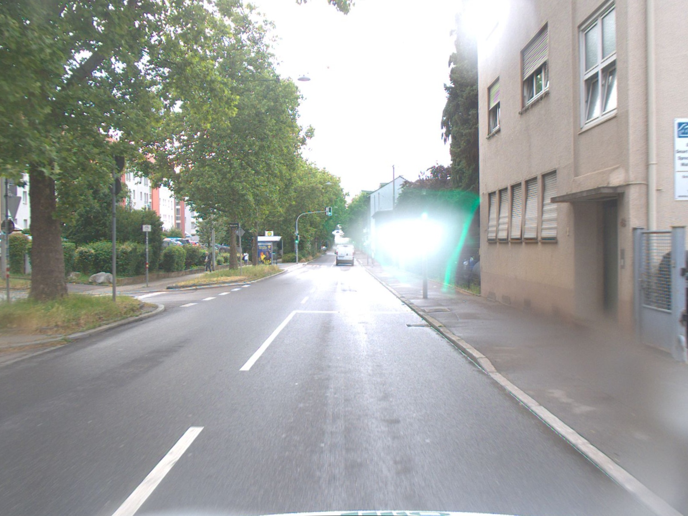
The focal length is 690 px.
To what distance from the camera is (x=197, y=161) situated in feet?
123

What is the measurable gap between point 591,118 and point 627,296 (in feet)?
11.9

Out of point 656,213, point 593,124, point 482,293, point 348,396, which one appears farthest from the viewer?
point 482,293

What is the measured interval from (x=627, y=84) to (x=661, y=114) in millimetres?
1101

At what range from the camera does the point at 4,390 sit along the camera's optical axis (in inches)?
311

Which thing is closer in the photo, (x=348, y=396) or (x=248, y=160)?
(x=348, y=396)

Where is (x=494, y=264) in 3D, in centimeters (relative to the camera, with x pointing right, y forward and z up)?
(454, 2087, -19)

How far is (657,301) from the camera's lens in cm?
1047

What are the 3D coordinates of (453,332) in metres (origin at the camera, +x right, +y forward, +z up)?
(2.09, 13.17, -1.35)

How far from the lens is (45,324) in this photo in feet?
42.4

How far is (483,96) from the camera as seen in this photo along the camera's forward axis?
866 inches

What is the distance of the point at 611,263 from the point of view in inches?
513

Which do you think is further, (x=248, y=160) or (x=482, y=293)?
(x=248, y=160)

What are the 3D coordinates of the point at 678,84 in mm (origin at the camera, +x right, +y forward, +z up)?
(5146, 10564, 2543)

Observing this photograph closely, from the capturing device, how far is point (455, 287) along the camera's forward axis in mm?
27393

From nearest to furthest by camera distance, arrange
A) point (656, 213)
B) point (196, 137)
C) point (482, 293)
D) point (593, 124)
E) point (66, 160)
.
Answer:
point (656, 213)
point (593, 124)
point (66, 160)
point (482, 293)
point (196, 137)

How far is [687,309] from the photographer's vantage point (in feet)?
32.9

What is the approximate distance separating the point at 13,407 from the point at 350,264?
7131cm

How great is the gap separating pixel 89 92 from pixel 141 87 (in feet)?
11.9

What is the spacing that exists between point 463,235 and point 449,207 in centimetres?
269

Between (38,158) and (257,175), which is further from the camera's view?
(257,175)

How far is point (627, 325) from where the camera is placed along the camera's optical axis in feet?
36.0

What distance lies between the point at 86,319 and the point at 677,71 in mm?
11470
